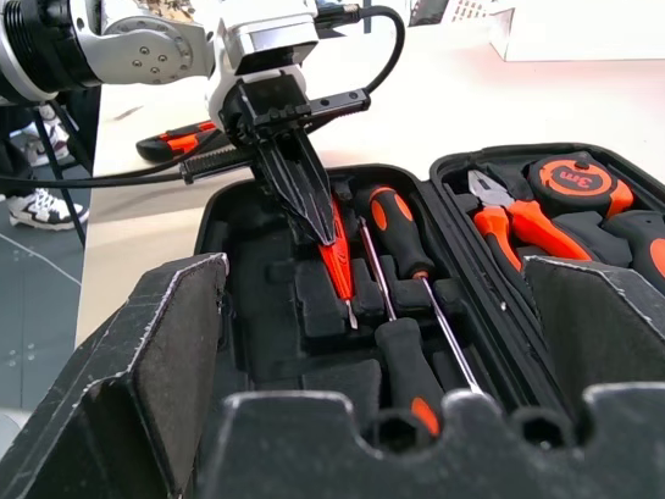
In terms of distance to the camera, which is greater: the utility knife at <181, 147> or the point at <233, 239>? utility knife at <181, 147>
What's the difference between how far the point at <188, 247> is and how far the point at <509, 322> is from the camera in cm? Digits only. 10.0
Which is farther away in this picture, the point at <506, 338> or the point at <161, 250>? point at <161, 250>
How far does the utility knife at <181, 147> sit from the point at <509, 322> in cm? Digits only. 31.0
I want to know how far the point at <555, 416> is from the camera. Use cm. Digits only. 5.0
